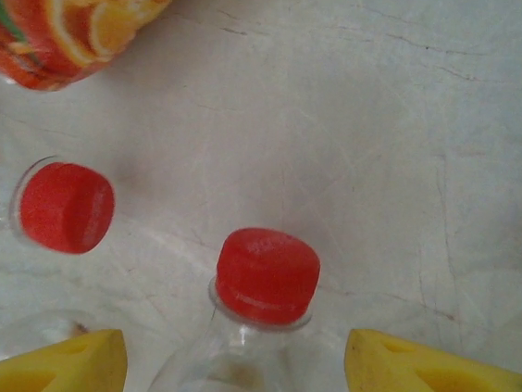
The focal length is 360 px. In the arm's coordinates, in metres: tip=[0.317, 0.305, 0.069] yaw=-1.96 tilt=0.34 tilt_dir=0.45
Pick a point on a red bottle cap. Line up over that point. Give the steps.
Red bottle cap: pixel (267, 270)
Going straight down, the gripper lands at: (244, 329)
Gap right in the image: about 0.006 m
Gap up in the image: about 0.018 m
Image right, in the arm's axes = (cos(yaw), sin(yaw)) = (cos(-1.96), sin(-1.96)) = (-0.379, -0.925)
Image up, in the arm's axes = (-sin(yaw), cos(yaw)) = (0.925, -0.379)
Move = gap right * image right + gap up * image up = 0.006 * (-0.379, -0.925) + 0.018 * (0.925, -0.379) = (0.014, -0.012) m
Goal = tip + move = (0.317, 0.305) + (0.014, -0.012) = (0.331, 0.293) m
Length of the move = sqrt(0.014^2 + (-0.012)^2) = 0.018 m
Lined up already (within 0.02 m)? 0.018 < 0.02, so yes
